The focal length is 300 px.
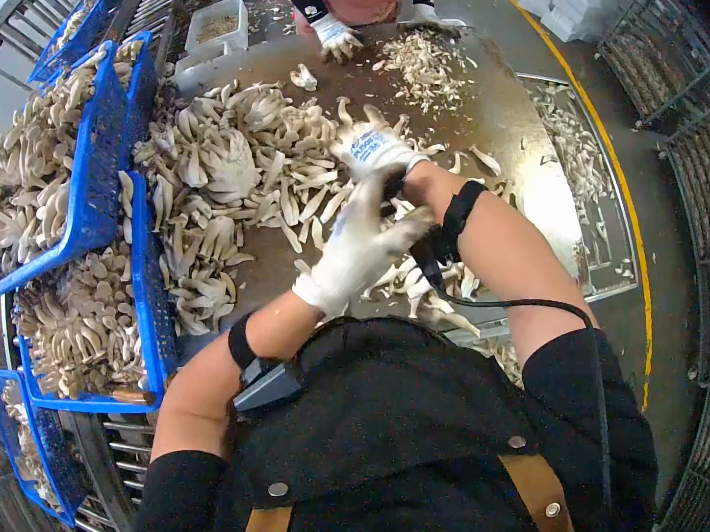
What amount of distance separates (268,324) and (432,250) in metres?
0.177

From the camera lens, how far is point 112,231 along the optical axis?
16.72 inches

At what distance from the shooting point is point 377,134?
14.83 inches

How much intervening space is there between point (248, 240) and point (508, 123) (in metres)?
0.687

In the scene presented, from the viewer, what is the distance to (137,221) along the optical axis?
1.484 feet

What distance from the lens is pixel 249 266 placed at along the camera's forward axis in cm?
60.2

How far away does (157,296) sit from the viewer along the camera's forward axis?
525 millimetres

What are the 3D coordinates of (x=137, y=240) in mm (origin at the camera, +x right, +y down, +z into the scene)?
(-395, -54, 445)

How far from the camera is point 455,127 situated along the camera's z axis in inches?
24.90

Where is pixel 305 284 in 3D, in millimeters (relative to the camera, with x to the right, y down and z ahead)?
(-47, 17, 281)

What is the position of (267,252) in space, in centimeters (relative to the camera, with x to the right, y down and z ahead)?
(-18.2, -2.9, 60.8)

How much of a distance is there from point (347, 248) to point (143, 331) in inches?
15.41

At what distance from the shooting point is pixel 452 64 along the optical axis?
66.4 cm

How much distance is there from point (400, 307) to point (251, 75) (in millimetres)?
723

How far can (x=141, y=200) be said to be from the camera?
1.501 feet

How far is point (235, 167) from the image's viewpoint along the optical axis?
1.735 feet

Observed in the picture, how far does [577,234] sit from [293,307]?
0.713m
